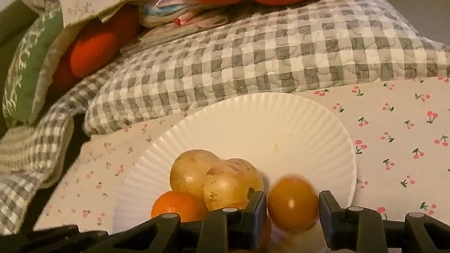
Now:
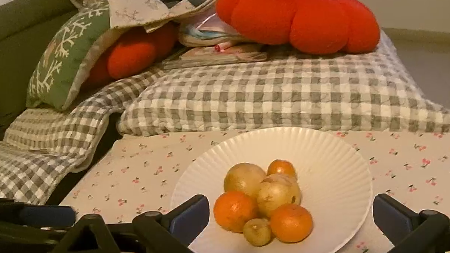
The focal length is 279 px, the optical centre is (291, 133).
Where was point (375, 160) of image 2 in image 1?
[365, 121]
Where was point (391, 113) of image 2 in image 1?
[380, 58]
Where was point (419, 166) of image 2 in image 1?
[425, 121]
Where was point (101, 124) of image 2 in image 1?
[64, 130]
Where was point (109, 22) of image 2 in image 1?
[62, 22]
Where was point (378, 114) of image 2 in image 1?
[364, 62]
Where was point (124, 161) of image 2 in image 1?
[89, 165]
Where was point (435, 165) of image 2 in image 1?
[445, 119]
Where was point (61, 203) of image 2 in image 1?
[37, 223]
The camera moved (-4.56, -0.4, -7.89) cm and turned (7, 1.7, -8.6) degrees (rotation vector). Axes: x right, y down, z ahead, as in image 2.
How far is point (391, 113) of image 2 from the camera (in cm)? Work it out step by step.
Same point in image 1: (380, 58)
Lens distortion: too large to triangulate
Depth ≈ 39.5 cm
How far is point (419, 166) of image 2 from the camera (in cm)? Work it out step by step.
Same point in image 1: (425, 121)
Lens distortion: too large to triangulate
Depth ≈ 33.9 cm
